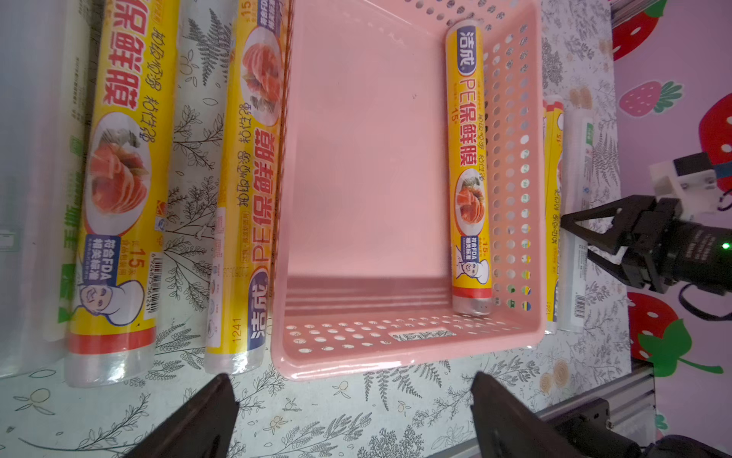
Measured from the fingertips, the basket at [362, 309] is 6.0 inches away.
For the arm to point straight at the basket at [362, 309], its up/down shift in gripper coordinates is 3.2 inches down.
